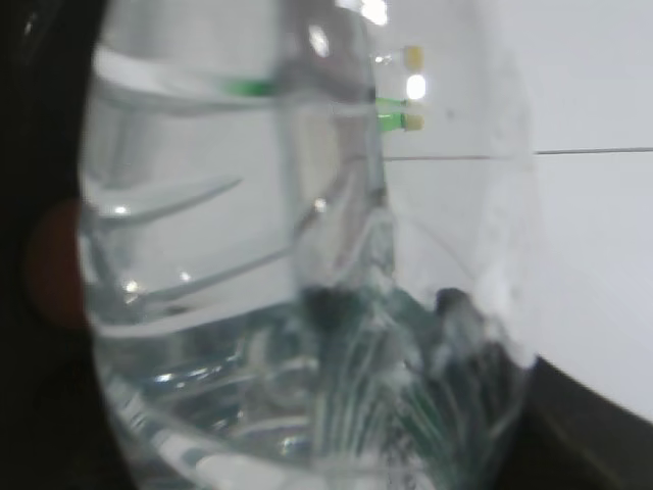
- Given the surface at (499, 439) and the surface at (541, 42), return the one closer to the camera.
- the surface at (499, 439)
- Tell me the distance from the viewpoint to the surface at (500, 369).
- roughly 3.4 inches
- The surface at (505, 449) is how far from the camera?
- roughly 3.0 inches
- Depth check: is the surface at (576, 43) in front of the surface at (101, 442) from the camera's point of view?
- no
- The surface at (499, 439) is how far from the surface at (101, 442)?
- roughly 2.3 inches
- Find out if the surface at (91, 447) is farther than 1 inch from the camera
- yes
- Distance from the surface at (505, 449) to the surface at (541, 42)?
- roughly 17.1 inches
